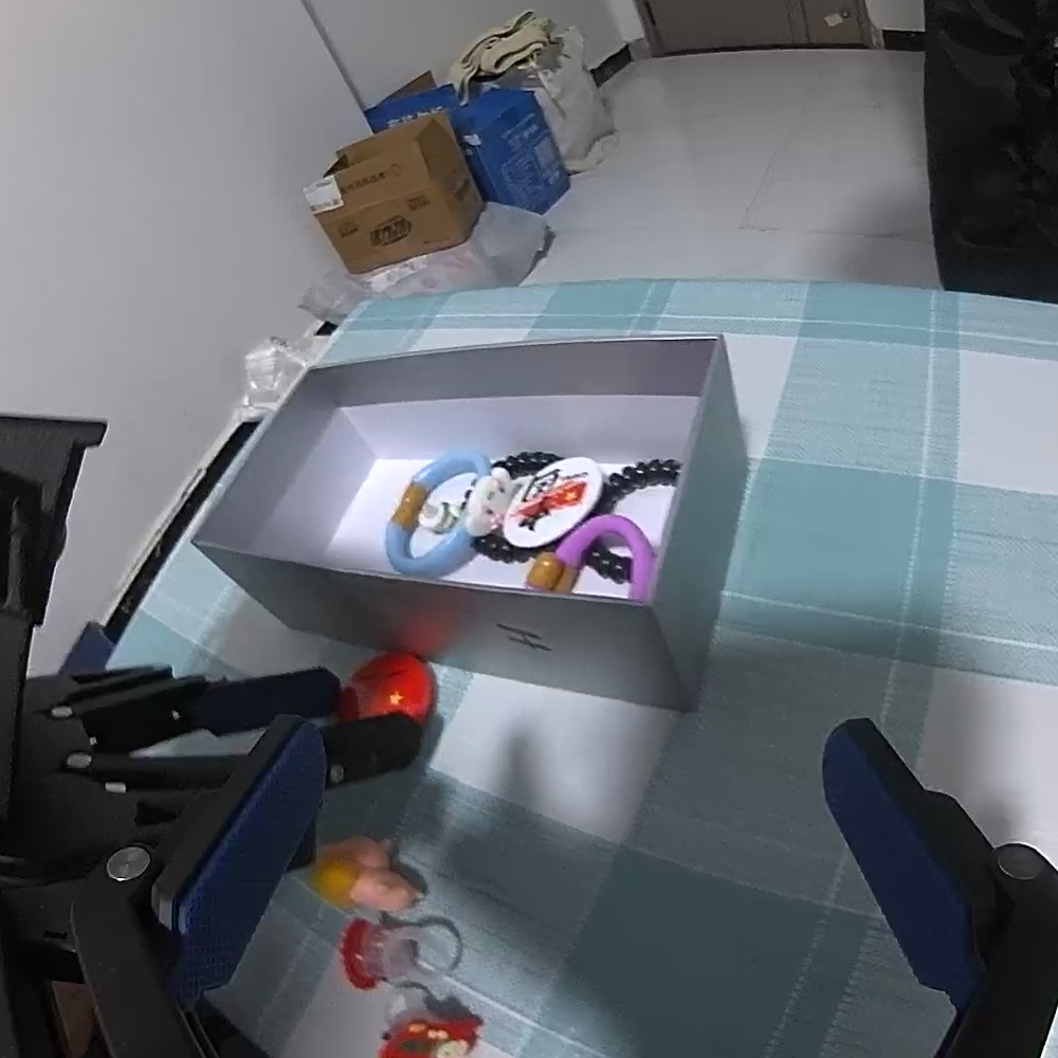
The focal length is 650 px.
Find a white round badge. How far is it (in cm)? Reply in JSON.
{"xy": [562, 491], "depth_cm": 23.2}
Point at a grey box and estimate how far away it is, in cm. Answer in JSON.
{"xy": [297, 520], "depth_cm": 26.5}
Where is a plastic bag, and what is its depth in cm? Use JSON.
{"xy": [509, 238], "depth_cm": 113.3}
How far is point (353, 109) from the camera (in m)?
1.114
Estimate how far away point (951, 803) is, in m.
0.078
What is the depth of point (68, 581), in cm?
84.7
